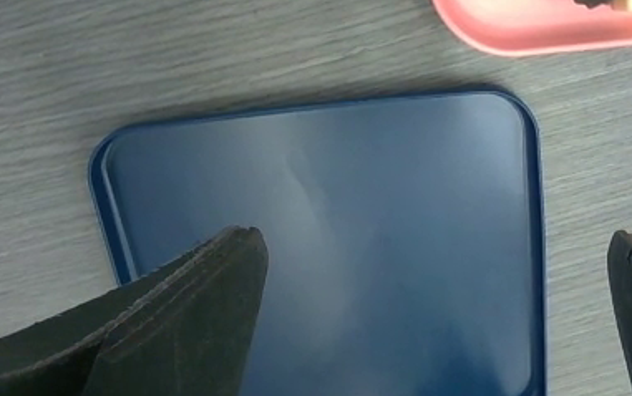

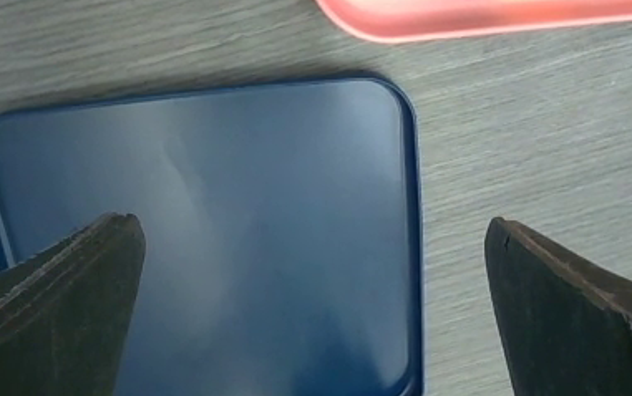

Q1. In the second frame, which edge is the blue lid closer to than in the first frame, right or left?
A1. left

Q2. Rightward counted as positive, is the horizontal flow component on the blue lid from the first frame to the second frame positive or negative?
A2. negative

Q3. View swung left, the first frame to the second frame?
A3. no

